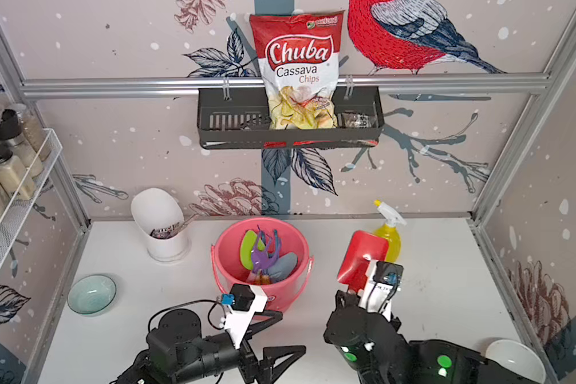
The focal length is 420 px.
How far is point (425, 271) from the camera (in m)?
1.11
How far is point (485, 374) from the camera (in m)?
0.47
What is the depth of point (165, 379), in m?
0.59
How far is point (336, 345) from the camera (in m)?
0.49
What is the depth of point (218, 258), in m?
0.91
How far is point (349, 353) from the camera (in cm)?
48.5
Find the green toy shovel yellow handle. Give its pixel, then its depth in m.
(245, 248), 0.998 m
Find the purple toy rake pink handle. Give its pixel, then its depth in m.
(265, 251), 0.983 m
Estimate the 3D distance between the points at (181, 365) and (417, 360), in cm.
30.6
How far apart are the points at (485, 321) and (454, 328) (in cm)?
8.8
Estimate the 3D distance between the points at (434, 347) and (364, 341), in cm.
9.1
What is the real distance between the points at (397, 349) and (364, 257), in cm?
19.5
